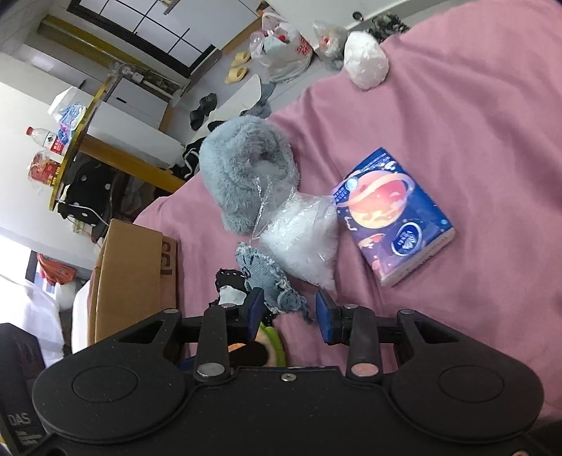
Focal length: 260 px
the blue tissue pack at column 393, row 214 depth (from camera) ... 0.14 metres
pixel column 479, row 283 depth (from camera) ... 0.11 metres
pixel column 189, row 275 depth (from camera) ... 0.30 metres
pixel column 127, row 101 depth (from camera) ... 2.01 metres
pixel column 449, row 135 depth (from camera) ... 0.14 metres
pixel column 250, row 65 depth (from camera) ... 1.49 metres
